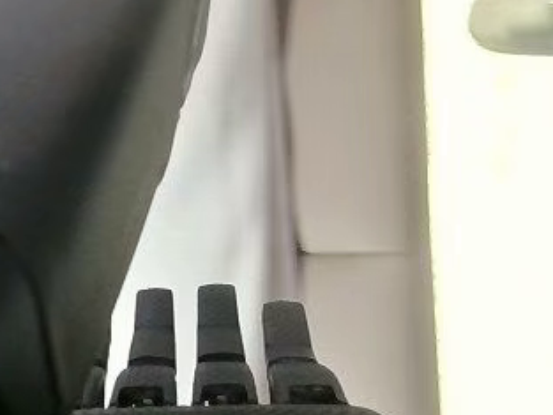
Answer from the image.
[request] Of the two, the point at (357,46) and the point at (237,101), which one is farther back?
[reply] the point at (357,46)
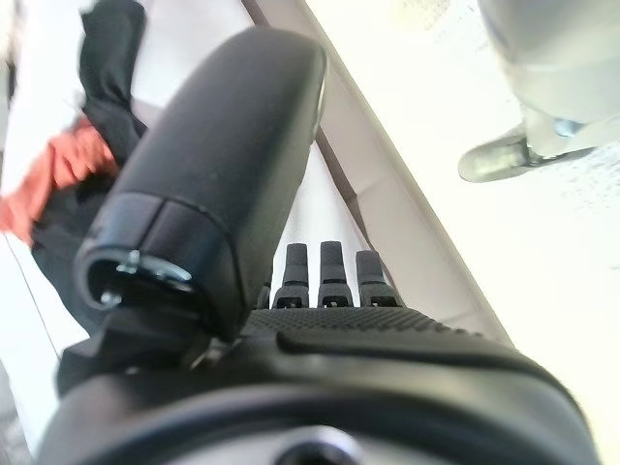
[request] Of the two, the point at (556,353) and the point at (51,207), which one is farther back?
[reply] the point at (556,353)
